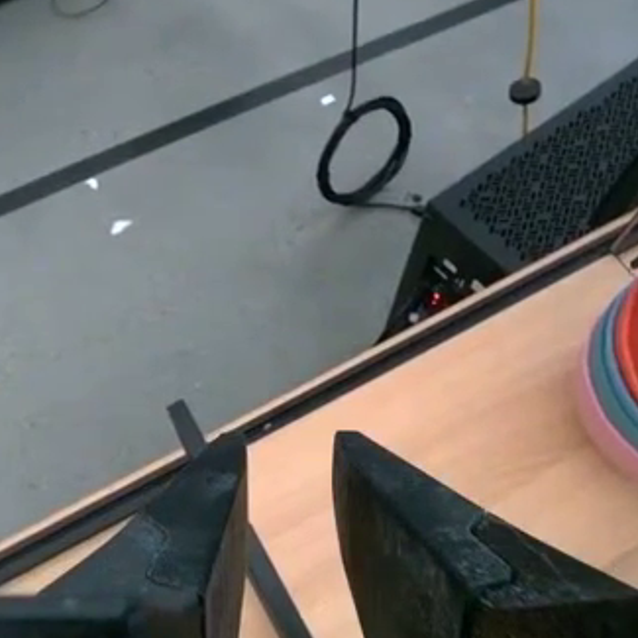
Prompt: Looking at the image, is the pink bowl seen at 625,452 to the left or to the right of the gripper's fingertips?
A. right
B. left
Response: A

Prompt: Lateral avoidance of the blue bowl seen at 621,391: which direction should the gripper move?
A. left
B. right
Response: A

